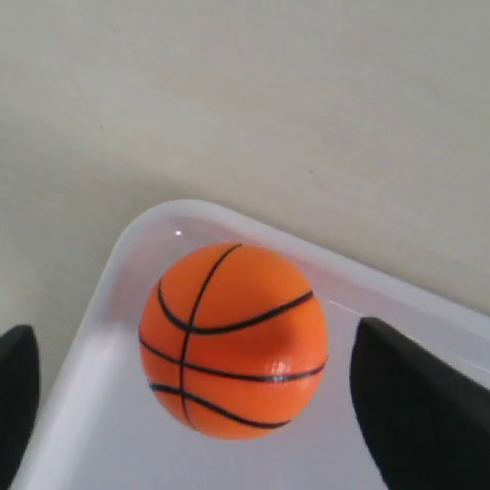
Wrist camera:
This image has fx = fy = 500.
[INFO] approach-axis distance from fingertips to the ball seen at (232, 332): 1.3 cm.
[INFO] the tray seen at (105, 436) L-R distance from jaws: 3.5 cm to the left.
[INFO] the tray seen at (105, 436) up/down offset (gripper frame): 7.8 cm down.
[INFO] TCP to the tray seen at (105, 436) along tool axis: 5.8 cm.
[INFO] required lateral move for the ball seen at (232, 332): Right.
